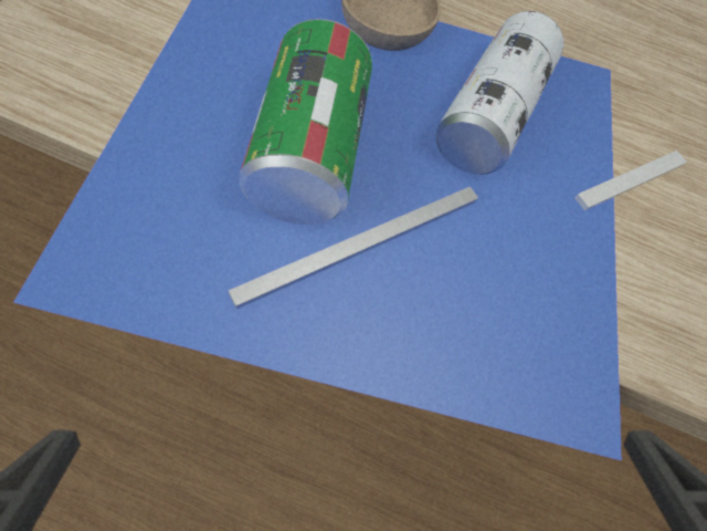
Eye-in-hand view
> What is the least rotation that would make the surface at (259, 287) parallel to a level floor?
1 deg
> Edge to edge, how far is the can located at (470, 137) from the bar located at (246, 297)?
11 millimeters
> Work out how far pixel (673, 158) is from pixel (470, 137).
187 millimeters
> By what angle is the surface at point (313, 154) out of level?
15 deg
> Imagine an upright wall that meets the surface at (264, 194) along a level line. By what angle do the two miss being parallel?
0 deg
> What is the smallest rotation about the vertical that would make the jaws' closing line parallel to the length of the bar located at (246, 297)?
30 deg
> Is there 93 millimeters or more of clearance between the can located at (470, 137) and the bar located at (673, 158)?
No
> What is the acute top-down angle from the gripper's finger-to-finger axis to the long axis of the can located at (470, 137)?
61 deg
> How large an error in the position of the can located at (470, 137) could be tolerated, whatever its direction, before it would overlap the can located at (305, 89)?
52 millimeters
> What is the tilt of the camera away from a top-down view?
28 deg
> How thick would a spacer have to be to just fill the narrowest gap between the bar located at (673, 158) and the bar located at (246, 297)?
79 millimeters
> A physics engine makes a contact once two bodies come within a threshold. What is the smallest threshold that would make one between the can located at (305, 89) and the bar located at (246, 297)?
16 millimeters
